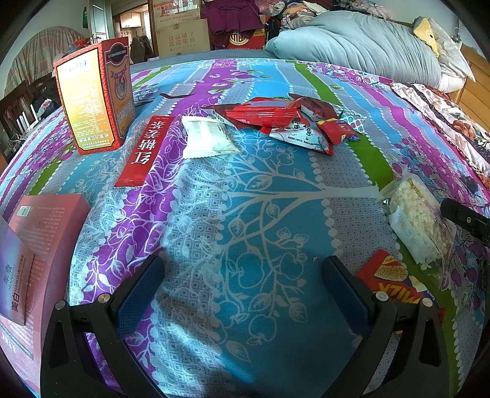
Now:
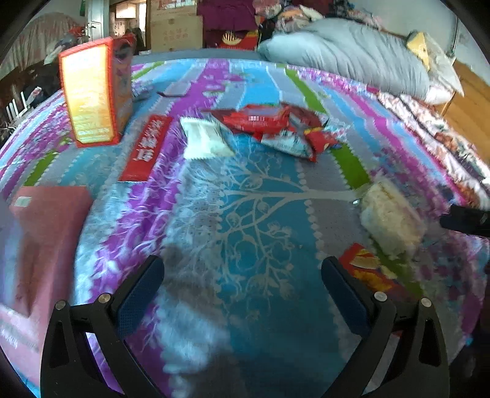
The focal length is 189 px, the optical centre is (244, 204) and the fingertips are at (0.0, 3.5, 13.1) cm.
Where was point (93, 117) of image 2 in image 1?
[91, 122]
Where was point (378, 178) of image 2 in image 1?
[406, 173]
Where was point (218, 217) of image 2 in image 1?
[219, 225]
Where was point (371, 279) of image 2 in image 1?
[397, 293]
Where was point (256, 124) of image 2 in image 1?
[263, 117]
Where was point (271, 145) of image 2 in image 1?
[281, 138]
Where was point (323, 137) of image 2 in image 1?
[339, 128]
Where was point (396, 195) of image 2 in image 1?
[424, 192]
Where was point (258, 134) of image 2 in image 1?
[265, 127]
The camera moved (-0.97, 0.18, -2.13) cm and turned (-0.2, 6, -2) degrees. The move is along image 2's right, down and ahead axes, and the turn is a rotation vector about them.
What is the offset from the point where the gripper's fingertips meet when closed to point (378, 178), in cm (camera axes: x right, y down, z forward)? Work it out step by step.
In image 1: (406, 173)
Lens distortion: too large to triangulate
Depth by eye ≈ 20.1 cm
Right of the camera ≈ 17.6 cm
Down from the camera ≈ -3.4 cm
Offset = (right, down, depth) − fingertips = (17.6, -3.4, 20.1) − (0.0, 3.5, 13.1) = (17.6, -6.9, 7.0) cm
If I closed now, would that point be between the fingertips? no
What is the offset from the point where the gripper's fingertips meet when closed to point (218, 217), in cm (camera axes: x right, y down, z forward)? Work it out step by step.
In image 1: (219, 225)
Lens distortion: small
Corrected for the turn = (219, 225) rotated by (0.2, -6, 2) degrees = (198, 223)
Parallax in x = 198 − 218 = -20 px
Pixels from centre = 198 − 244 = -46 px
Depth = (focal length × move right − pixels from centre × move ahead) ÷ parallax = (189 × (-0.97) − (-46) × (-2.13)) ÷ (-20) = (-183.33 − 97.98) ÷ (-20) = -281.31 ÷ (-20) = 14.1 cm
Right of the camera = (x − centre x) × depth ÷ focal length = (218 − 244) × 14.1 ÷ 189 = -1.9 cm
Down from the camera = (y − centre y) × depth ÷ focal length = (217 − 204) × 14.1 ÷ 189 = 1.0 cm
Offset = (right, down, depth) − fingertips = (-1.9, 1.0, 14.1) − (0.0, 3.5, 13.1) = (-1.9, -2.5, 1.0) cm
If I closed now, would that point be between the fingertips? no
